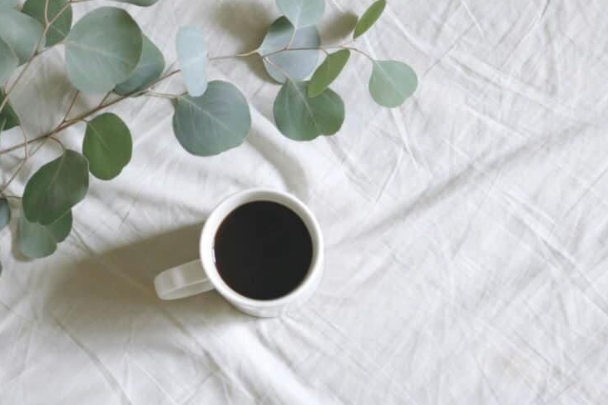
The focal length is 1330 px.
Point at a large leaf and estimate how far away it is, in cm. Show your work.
Position in the image: (102, 50)
Opposite edges: (79, 89), (126, 12)
Apparent size = √((126 − 79)² + (89 − 12)²) = 90 px
Actual size ≈ 5.9 cm
Depth = focal length × actual size / apparent size = 1330 × 5.9 / 90 = 87.2 cm
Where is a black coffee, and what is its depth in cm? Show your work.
Position in the image: (262, 250)
Opposite edges: (226, 216), (298, 284)
Apparent size = √((298 − 226)² + (284 − 216)²) = 99 px
Actual size ≈ 6.9 cm
Depth = focal length × actual size / apparent size = 1330 × 6.9 / 99 = 92.7 cm
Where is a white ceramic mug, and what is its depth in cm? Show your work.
Position in the image: (208, 269)
Opposite edges: (155, 288), (322, 236)
Apparent size = √((322 − 155)² + (288 − 236)²) = 175 px
Actual size ≈ 12.1 cm
Depth = focal length × actual size / apparent size = 1330 × 12.1 / 175 = 92.0 cm
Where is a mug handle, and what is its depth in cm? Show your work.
Position in the image: (182, 281)
Opposite edges: (155, 288), (207, 275)
Apparent size = √((207 − 155)² + (288 − 275)²) = 54 px
Actual size ≈ 3.7 cm
Depth = focal length × actual size / apparent size = 1330 × 3.7 / 54 = 91.1 cm
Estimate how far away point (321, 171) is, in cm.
98.8
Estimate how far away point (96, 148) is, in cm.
92.1
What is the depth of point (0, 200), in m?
0.97
